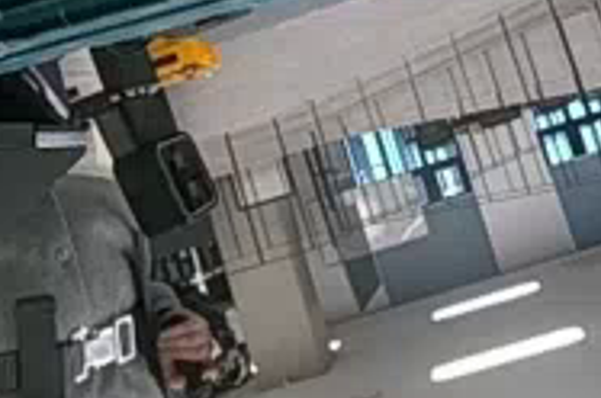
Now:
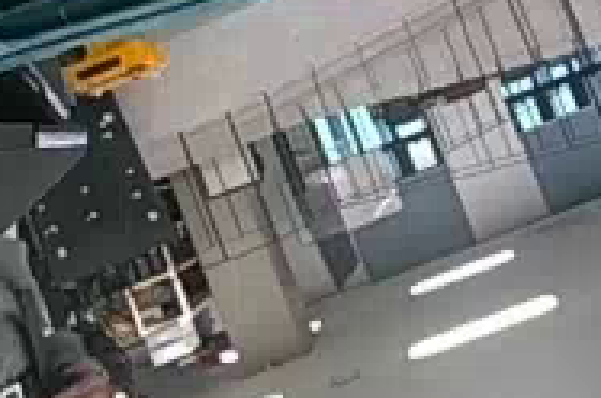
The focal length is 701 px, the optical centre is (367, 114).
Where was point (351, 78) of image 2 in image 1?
[396, 94]
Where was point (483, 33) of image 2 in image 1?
[525, 57]
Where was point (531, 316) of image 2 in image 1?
[558, 346]
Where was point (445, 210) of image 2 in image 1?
[470, 238]
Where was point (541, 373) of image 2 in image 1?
out of view
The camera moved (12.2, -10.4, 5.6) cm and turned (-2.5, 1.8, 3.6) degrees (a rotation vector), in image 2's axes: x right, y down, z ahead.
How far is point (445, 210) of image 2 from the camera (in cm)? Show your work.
Match in image 1: (470, 238)
Lens distortion: small
Corrected for the turn = (470, 238) rotated by (2.5, -1.8, -3.6) degrees = (454, 200)
Disparity in y = 200 - 210 = -10 px
Pixels from centre = 200 - 114 = 86 px
Depth = (focal length * move down - pixels from centre * move ahead) / disparity = (701 * (-10.4) - 86 * 5.6) / (-10) = (-7290.4 - 481.6) / (-10) = -7772 / (-10) = 777.2 cm
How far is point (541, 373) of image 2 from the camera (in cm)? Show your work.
Match in image 1: out of view, so can't triangulate
Depth by eye: about 419.2 cm
